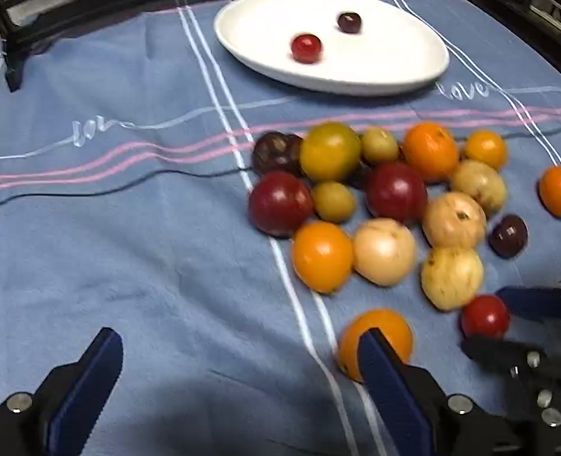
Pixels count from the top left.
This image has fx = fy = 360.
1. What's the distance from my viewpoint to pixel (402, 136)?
Around 28 cm.
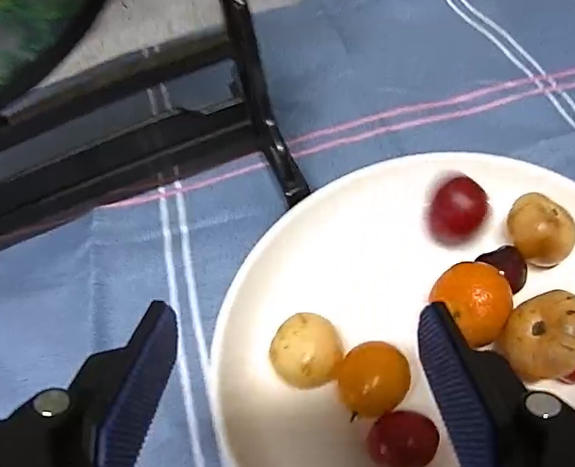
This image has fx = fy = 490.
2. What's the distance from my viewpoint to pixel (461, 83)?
Around 36 cm.
